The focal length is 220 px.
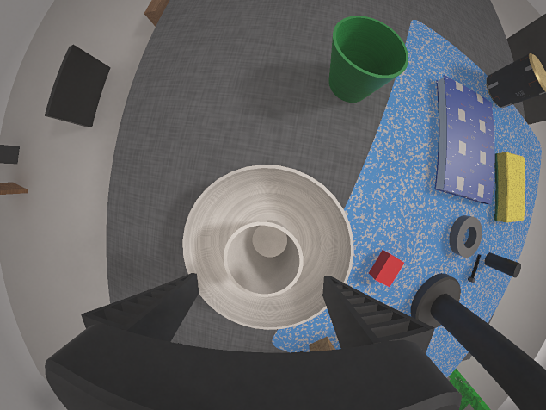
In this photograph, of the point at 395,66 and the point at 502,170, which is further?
the point at 502,170

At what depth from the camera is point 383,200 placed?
0.817ft

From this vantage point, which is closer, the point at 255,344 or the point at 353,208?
the point at 353,208

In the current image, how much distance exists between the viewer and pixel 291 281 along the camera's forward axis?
0.177 metres

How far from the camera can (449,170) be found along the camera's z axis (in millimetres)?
220

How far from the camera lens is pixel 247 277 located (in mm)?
196

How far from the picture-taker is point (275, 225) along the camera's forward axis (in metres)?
0.174

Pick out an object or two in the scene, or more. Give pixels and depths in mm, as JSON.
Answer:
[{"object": "bowl", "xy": [281, 205], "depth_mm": 251}, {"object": "cup", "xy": [263, 258], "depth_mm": 247}, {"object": "book", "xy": [464, 142], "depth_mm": 214}, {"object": "block", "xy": [386, 268], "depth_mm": 231}, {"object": "cylinder", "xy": [503, 264], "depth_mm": 197}, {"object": "bolt", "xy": [475, 270], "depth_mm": 237}]

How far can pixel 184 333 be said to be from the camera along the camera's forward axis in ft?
0.921

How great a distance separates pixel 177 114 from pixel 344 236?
255 mm

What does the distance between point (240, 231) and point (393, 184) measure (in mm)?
197

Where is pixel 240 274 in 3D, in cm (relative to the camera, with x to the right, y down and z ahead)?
(-3.0, 6.3, 19.2)

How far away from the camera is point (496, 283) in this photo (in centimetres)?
24.2

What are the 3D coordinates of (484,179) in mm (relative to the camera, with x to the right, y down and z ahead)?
(312, -38, 215)

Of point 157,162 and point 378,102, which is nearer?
point 378,102

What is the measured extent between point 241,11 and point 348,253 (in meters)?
0.364

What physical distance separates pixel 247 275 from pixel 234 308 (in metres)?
0.059

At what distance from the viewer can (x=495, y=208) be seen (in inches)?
9.16
